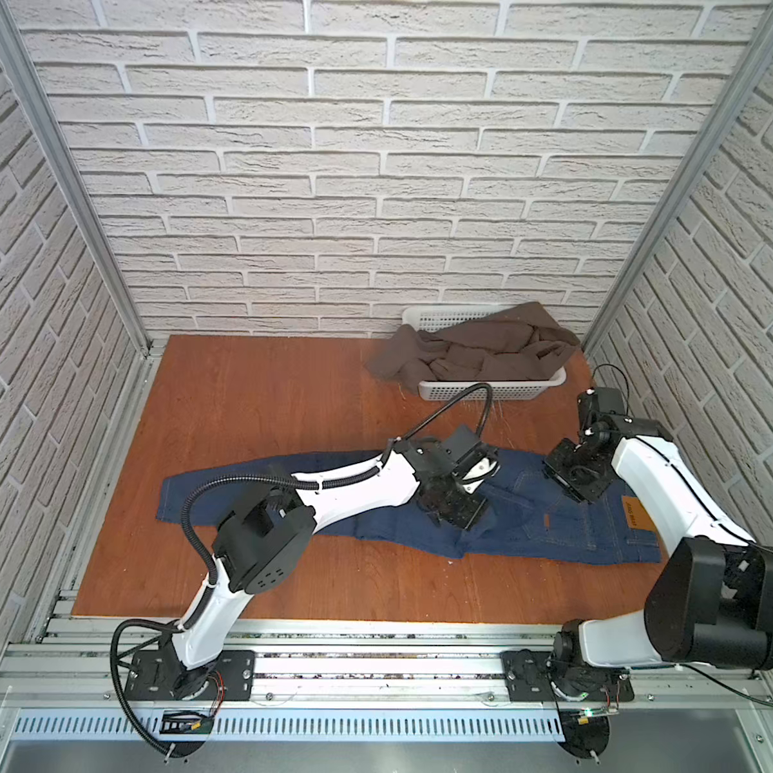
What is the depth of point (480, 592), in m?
0.849
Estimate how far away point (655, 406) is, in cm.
102.3
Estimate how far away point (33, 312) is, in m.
0.825
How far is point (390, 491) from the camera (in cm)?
61.1
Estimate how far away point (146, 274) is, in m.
1.118
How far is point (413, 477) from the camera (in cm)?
61.8
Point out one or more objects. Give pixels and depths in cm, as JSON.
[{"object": "brown trousers", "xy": [522, 341], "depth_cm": 115.0}]
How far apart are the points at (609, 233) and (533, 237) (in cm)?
16.7
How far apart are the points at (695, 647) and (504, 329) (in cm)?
84.1
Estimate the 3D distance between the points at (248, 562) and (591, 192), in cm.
97.9
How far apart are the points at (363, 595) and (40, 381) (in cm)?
70.1
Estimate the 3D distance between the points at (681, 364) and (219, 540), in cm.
94.8
